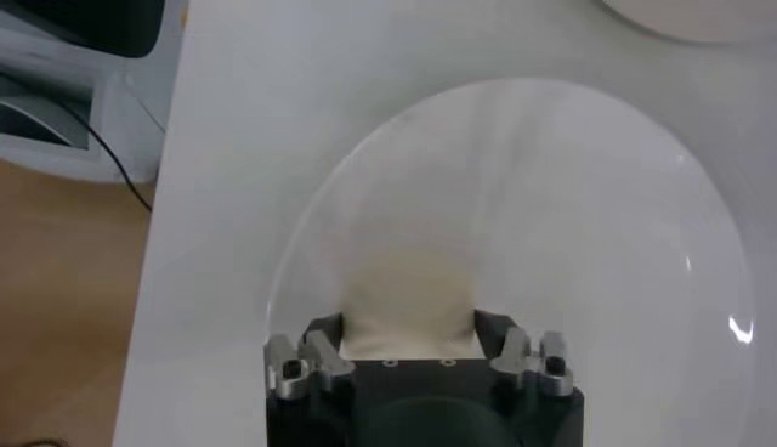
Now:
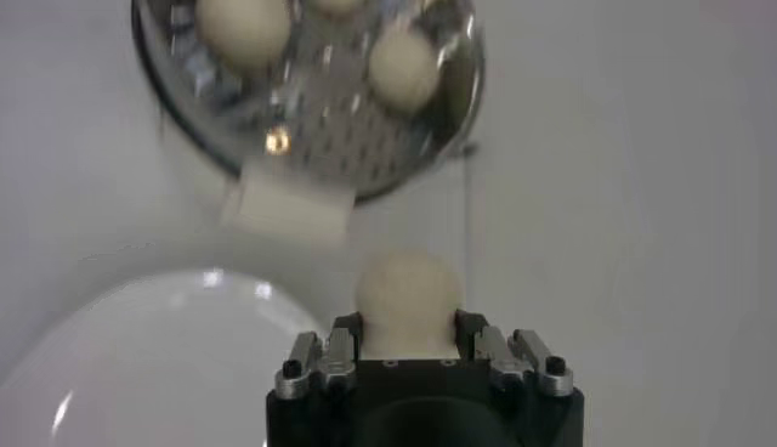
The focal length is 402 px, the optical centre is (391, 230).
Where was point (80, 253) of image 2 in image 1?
[387, 39]
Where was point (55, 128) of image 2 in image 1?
out of view
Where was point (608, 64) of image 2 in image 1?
out of view
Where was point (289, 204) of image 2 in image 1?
out of view
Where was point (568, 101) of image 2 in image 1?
out of view
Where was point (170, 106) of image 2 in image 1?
out of view
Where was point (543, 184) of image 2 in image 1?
out of view
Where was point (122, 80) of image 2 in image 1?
out of view
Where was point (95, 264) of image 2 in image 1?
[405, 60]
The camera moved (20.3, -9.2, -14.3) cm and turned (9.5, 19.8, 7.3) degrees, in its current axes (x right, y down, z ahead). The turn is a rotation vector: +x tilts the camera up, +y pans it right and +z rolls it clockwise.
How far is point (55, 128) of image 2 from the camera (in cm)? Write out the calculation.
Match in image 1: out of view, so can't triangulate
Depth ≈ 39.4 cm
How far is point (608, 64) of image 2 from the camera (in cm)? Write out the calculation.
Match in image 1: out of view, so can't triangulate
Depth ≈ 86.1 cm
